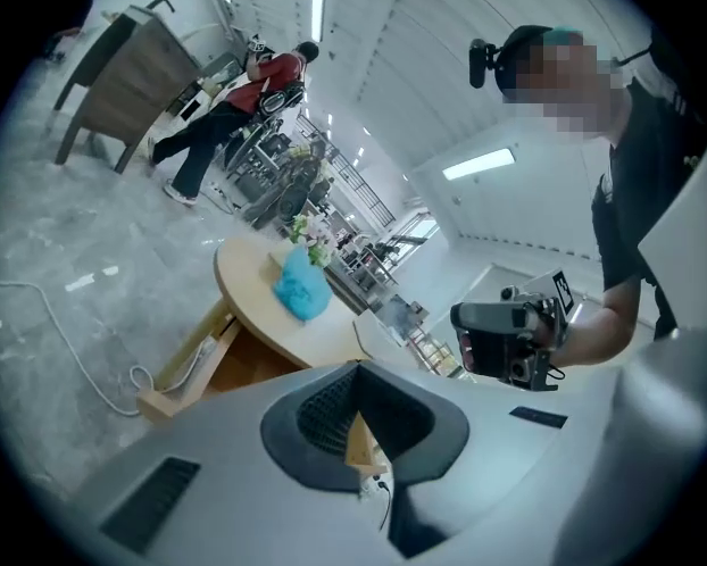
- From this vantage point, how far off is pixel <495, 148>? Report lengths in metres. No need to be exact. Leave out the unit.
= 1.39
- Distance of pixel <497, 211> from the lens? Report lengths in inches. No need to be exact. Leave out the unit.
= 87
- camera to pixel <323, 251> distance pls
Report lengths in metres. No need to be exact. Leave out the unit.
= 0.51
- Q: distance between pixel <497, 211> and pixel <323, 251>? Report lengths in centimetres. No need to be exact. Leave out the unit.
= 316
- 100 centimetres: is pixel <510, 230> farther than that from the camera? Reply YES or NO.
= YES
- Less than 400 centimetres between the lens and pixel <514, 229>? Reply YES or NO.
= YES
